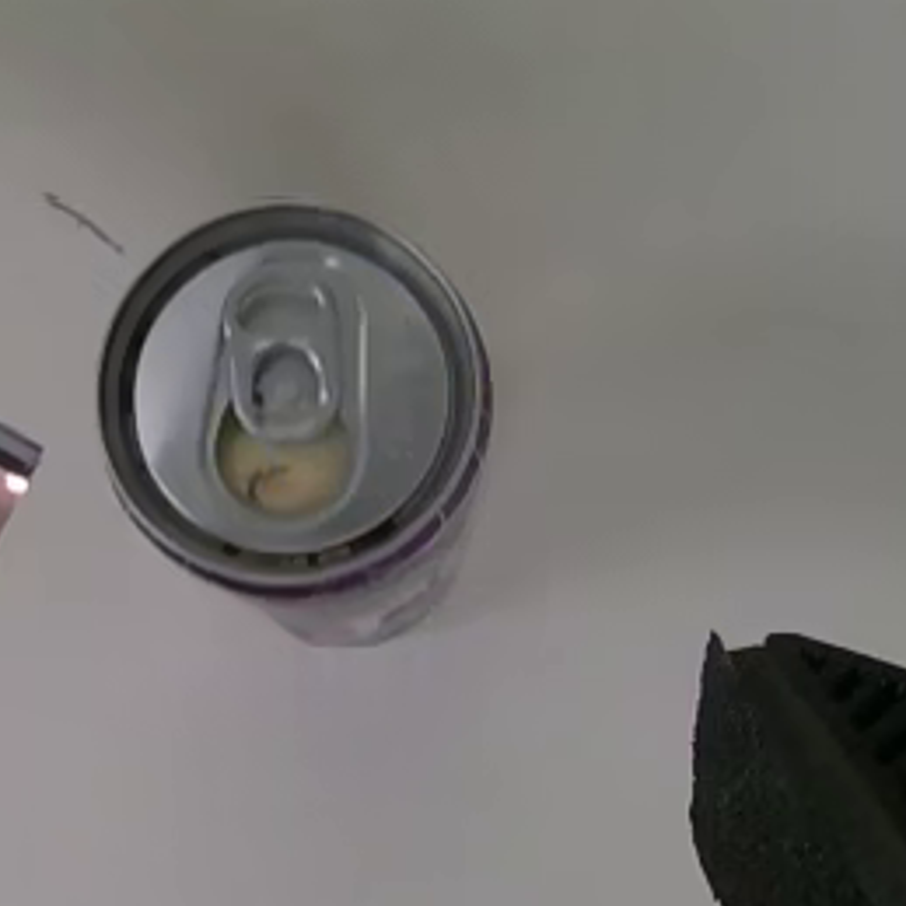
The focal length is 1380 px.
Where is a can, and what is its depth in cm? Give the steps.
Position in the image: (295, 383)
Endpoints: (123, 303), (472, 510)
Apparent size = √((472 − 123)² + (510 − 303)²) = 406 px
Real size ≈ 6.0 cm
Distance from the camera = focal length × real size / apparent size = 1380 × 6.0 / 406 = 20.4 cm
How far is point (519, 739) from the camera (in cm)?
33.3
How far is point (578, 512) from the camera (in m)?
0.338
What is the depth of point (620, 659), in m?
0.334
